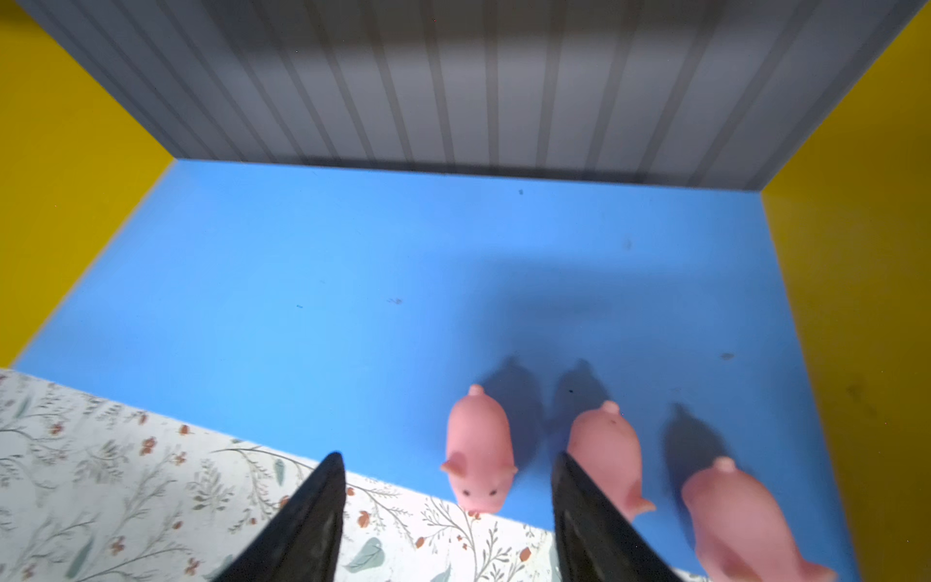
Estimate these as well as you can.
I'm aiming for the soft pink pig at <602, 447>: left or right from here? right
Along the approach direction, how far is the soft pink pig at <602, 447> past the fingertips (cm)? approx. 3.0 cm
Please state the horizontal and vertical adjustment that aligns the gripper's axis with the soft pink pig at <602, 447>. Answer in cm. right: 6.6 cm, then down: 3.1 cm
